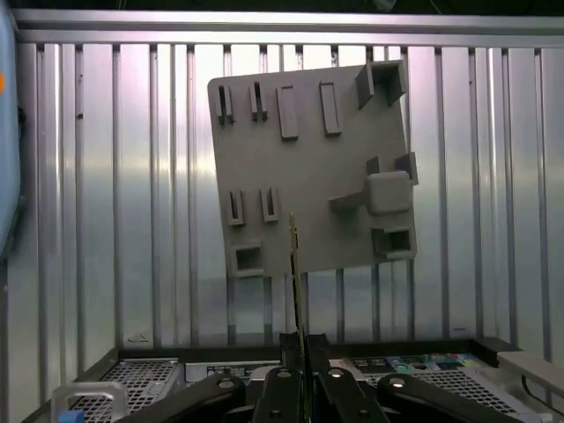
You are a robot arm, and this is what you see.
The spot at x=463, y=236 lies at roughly fifteen inches from the camera.
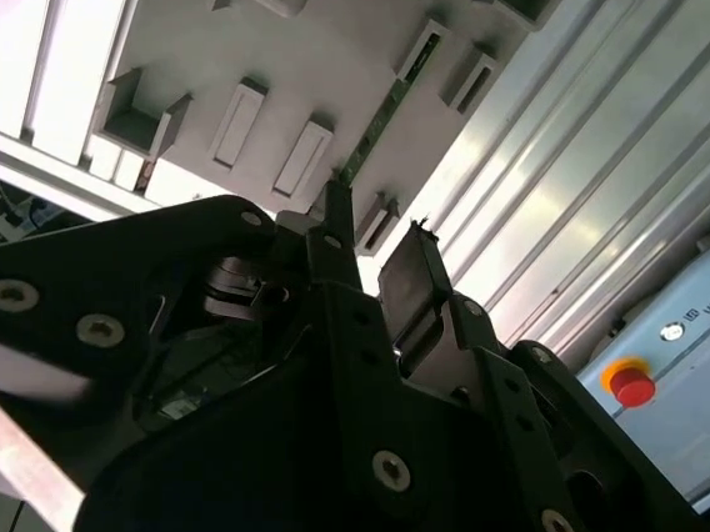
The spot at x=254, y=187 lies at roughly thirteen inches from the camera.
